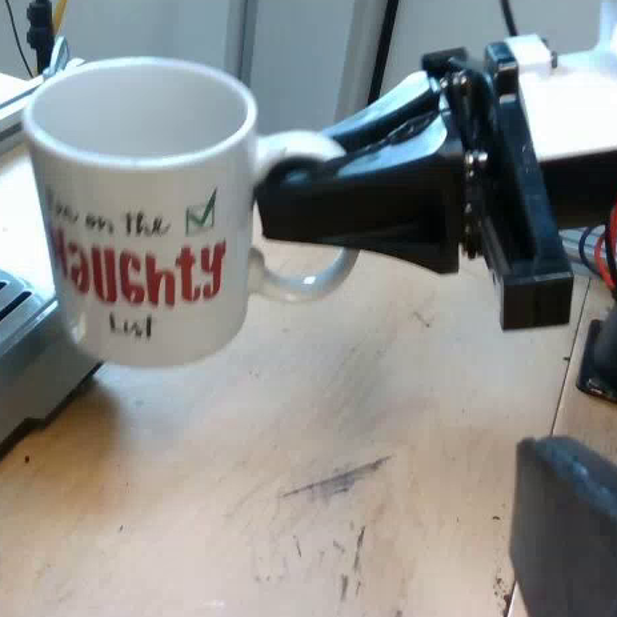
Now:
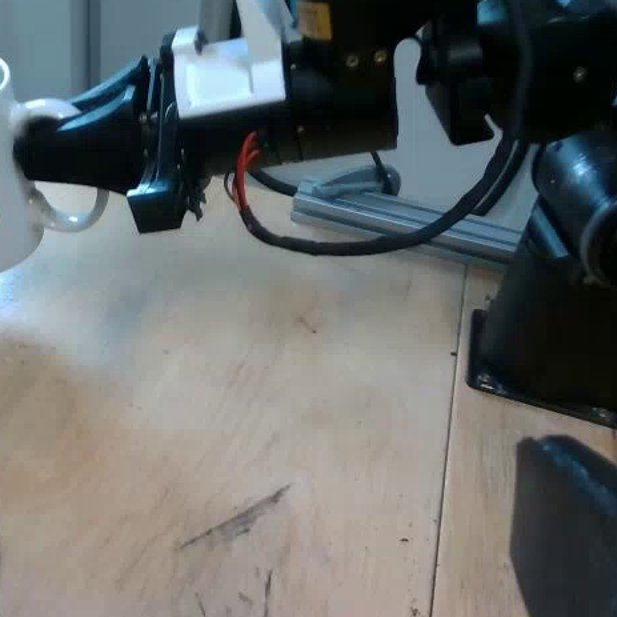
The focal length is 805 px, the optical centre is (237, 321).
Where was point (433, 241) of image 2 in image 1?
hidden
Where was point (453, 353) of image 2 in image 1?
[566, 358]
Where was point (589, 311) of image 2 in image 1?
out of view
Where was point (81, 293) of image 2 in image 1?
hidden
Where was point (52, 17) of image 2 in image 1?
[209, 38]
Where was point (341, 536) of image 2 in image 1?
[435, 506]
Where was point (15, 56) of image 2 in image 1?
hidden
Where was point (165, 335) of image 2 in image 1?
[287, 316]
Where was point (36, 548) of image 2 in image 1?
[158, 479]
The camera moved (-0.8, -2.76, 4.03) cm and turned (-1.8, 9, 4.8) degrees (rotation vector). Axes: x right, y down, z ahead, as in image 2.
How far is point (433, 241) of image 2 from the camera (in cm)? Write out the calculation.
Same point in image 1: hidden, so can't triangulate
Depth by eye ≈ 58.2 cm
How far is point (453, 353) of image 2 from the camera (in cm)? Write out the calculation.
Same point in image 1: (566, 358)
Lens distortion: small
With the camera's turn undone = (566, 358) rotated by (1.8, -9, -4.8) degrees = (427, 310)
Disparity in y = 310 − 353 = -43 px
Pixels from centre = 310 − 321 = -11 px
Depth = (focal length × move down − pixels from centre × move ahead) ÷ disparity = (805 × (-2.76) − (-11) × 4.03) ÷ (-43) = (-2221.8 − (-44.33)) ÷ (-43) = -2177.47 ÷ (-43) = 50.6 cm
